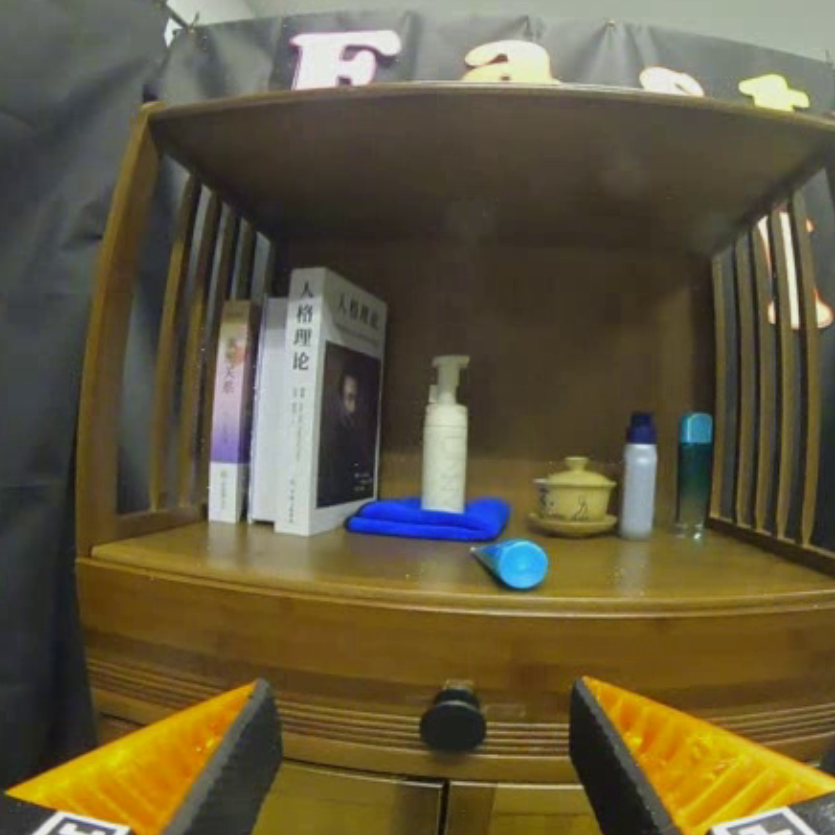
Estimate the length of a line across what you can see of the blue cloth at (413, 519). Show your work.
Real size ≈ 14.5 cm
Edge pixels: (349, 519), (506, 519)
Apparent size = 506 − 349 = 157 px
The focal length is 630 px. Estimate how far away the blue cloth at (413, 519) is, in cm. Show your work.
Depth = focal length × real size / apparent size = 630 × 14.5 / 157 = 58.2 cm
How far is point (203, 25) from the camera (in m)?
1.19
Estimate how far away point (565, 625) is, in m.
0.34
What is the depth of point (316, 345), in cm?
54.6
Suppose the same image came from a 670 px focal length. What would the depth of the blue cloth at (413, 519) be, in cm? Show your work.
Depth = focal length × real size / apparent size = 670 × 14.5 / 157 = 61.9 cm
